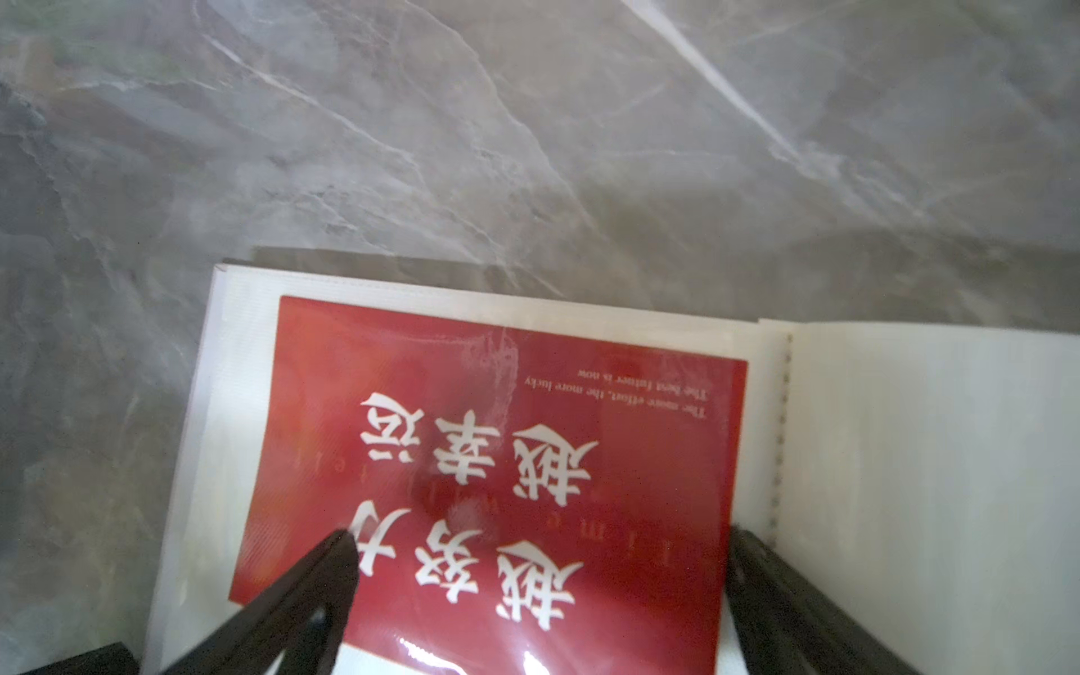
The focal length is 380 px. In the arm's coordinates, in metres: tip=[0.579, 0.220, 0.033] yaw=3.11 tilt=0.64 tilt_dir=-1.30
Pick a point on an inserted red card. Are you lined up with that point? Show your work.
Inserted red card: at (519, 465)
Going straight down, the gripper lands at: (546, 540)
Error right in the picture ~ -0.008 m
Error up in the picture ~ 0.018 m
Picture right, in the arm's axes = (cos(yaw), sin(yaw)) = (cos(3.11), sin(3.11)) = (-1.000, 0.032)
Picture up, in the arm's axes = (-sin(yaw), cos(yaw)) = (-0.032, -1.000)
Move = error right * picture right + error up * picture up = -0.008 * (-1.000, 0.032) + 0.018 * (-0.032, -1.000) = (0.007, -0.018) m
Goal = tip + move = (0.579, 0.220) + (0.007, -0.018) = (0.586, 0.202) m
Distance to move = sqrt(0.007**2 + (-0.018)**2) = 0.019 m
Lined up (within 0.02 m)? 0.019 < 0.02, so yes
